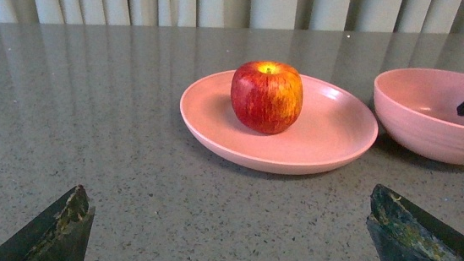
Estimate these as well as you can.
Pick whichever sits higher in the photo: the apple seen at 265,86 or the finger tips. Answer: The apple seen at 265,86
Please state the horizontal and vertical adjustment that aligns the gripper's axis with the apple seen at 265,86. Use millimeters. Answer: 58 millimeters to the right and 60 millimeters down
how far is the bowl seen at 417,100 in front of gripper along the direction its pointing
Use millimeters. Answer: About 262 millimeters
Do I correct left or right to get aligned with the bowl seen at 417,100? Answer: Right
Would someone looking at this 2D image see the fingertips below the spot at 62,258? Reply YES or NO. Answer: NO
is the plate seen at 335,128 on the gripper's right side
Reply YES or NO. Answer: YES
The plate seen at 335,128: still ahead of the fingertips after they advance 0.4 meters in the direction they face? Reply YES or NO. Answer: NO
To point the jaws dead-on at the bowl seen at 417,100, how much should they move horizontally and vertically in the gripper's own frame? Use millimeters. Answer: 247 millimeters to the right and 103 millimeters down
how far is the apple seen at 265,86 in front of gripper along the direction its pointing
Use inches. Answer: About 8.1 inches
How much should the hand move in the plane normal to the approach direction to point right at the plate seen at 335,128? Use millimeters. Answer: 137 millimeters to the right and 113 millimeters down
